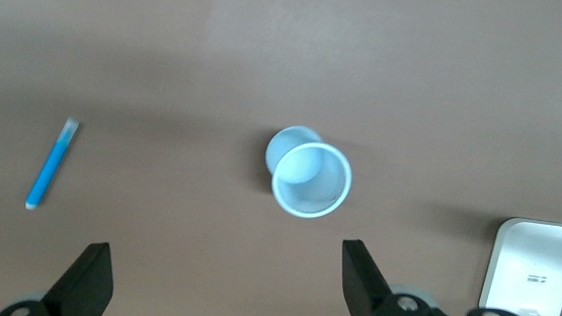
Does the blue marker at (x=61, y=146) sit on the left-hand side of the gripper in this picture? yes
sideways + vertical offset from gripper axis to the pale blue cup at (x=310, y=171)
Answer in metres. right by 0.091 metres and down by 0.074 metres
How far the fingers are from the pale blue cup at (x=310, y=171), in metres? about 0.381 metres
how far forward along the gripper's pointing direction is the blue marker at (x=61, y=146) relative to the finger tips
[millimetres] about 342 millimetres
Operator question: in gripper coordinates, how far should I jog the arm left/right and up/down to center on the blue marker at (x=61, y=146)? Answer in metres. left by 0.235 metres and down by 0.033 metres
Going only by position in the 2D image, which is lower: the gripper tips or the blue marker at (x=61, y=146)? the gripper tips
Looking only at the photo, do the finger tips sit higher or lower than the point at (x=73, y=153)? lower
